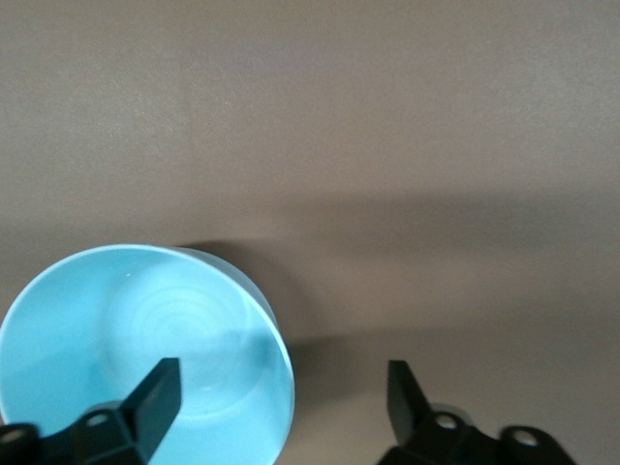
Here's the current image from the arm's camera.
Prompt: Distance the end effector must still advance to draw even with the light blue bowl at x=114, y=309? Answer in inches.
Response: 1.0in

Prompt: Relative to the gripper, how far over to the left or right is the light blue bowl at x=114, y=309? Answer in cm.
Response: left 8.8cm

